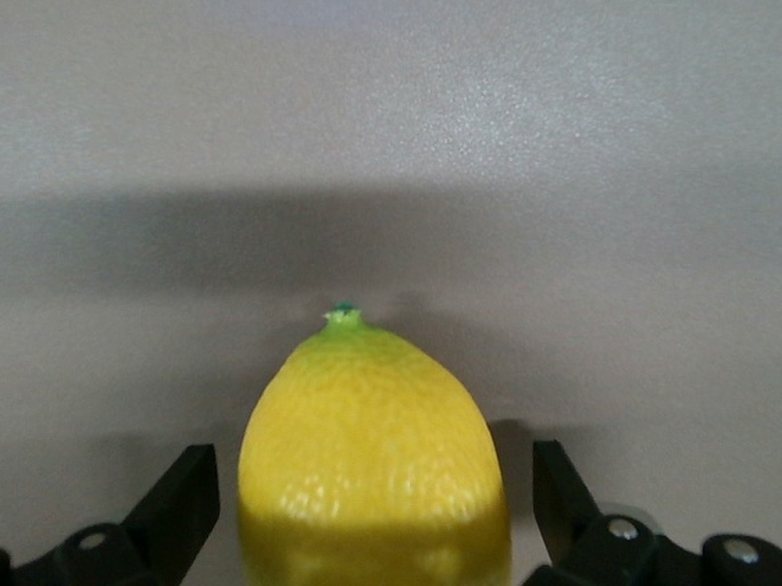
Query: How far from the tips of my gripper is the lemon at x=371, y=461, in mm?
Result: 60 millimeters
